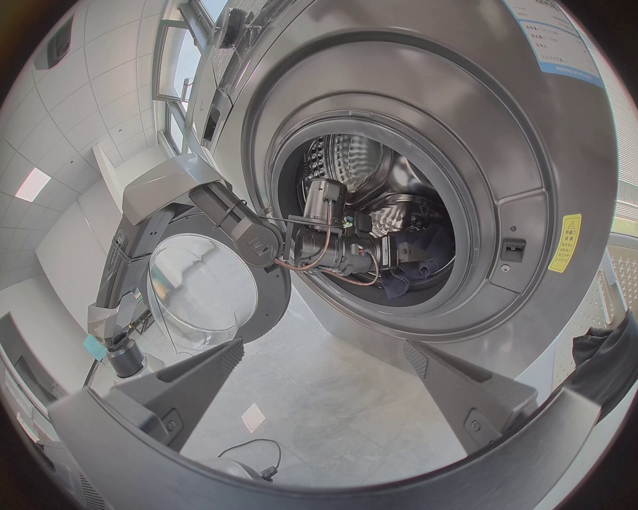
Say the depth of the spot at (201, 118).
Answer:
Approx. 9.8 inches
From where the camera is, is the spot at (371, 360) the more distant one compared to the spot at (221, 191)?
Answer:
Yes
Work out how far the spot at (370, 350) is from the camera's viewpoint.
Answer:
Approx. 19.0 inches
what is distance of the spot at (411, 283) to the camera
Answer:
Approx. 11.3 inches
